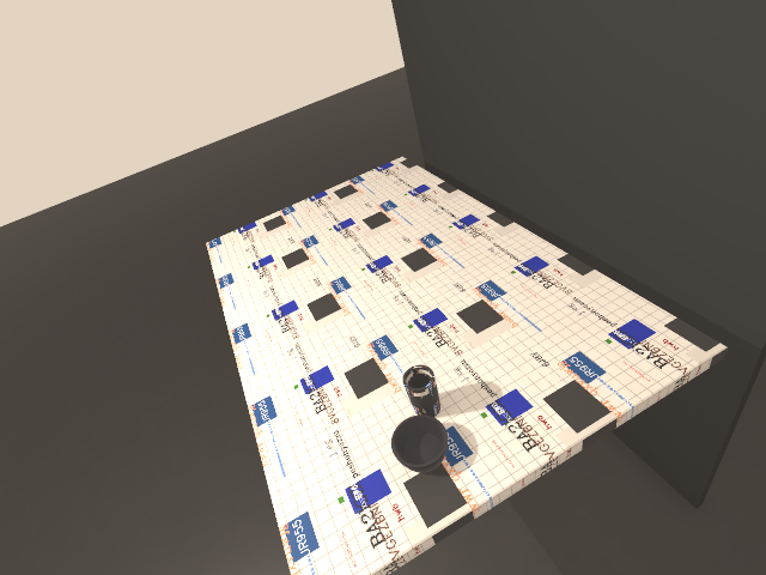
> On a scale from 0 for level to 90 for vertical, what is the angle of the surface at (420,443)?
0°
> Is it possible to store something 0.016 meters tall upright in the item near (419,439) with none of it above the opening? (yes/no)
yes
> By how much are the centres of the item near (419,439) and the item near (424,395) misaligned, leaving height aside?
0.076 meters
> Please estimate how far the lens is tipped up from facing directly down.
52°
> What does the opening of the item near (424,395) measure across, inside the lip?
0.040 meters
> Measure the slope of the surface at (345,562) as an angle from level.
0°
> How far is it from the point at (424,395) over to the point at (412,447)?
0.082 meters
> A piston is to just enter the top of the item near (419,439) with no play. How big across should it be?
0.076 meters
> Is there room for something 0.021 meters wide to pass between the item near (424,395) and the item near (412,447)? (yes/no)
no
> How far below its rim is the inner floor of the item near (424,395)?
0.076 meters
